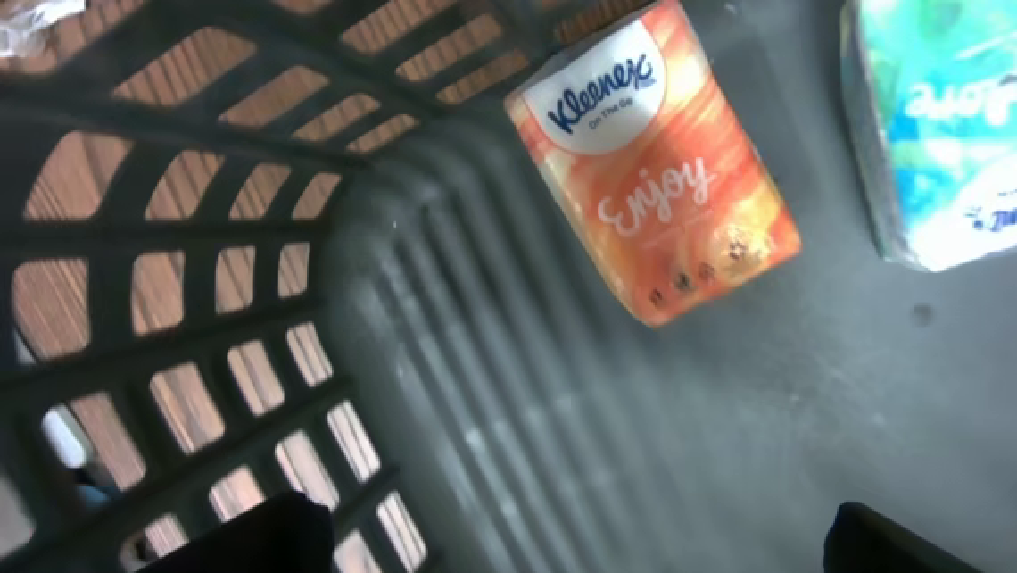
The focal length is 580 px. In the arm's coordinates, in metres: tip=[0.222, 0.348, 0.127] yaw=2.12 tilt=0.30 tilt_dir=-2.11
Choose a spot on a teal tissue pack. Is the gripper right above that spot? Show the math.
Teal tissue pack: at (982, 106)
Going straight down, the gripper lands at: (615, 363)
Gap right in the picture: about 0.089 m
Gap up in the picture: about 0.077 m
Picture right, in the arm's axes = (cos(yaw), sin(yaw)) = (cos(2.12), sin(2.12)) = (-0.522, 0.853)
Picture up, in the arm's axes = (-sin(yaw), cos(yaw)) = (-0.853, -0.522)
Move = gap right * picture right + gap up * picture up = 0.089 * (-0.522, 0.853) + 0.077 * (-0.853, -0.522) = (-0.112, 0.036) m
Goal = tip + move = (0.222, 0.348) + (-0.112, 0.036) = (0.110, 0.384) m
Length of the move = sqrt((-0.112)^2 + 0.036^2) = 0.118 m
Lined up (within 0.02 m)? 0.118 >= 0.02, so no
